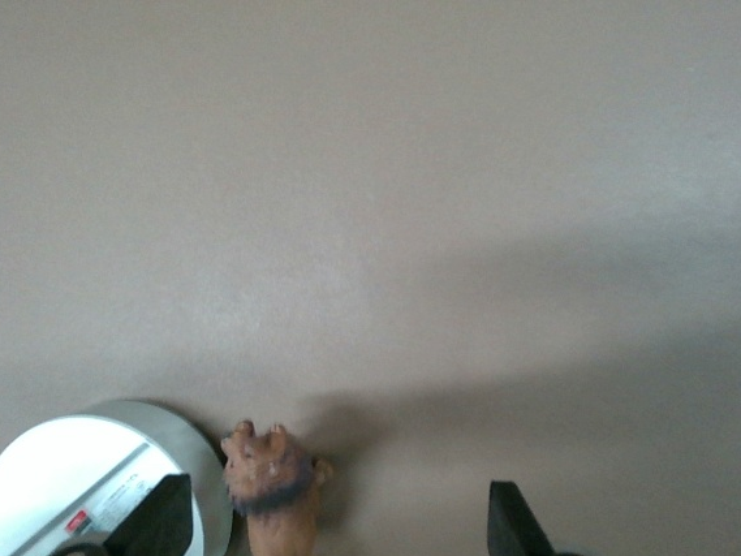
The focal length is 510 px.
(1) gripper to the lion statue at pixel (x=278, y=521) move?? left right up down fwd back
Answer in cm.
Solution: 2.8 centimeters to the left, 2.4 centimeters down and 3.8 centimeters forward
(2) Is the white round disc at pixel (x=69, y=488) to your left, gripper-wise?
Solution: yes
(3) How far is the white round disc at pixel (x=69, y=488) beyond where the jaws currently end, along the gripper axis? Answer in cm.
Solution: around 8.0 centimeters
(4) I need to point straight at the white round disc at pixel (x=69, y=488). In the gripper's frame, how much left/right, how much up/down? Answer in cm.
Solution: 13.9 centimeters to the left and 2.9 centimeters down
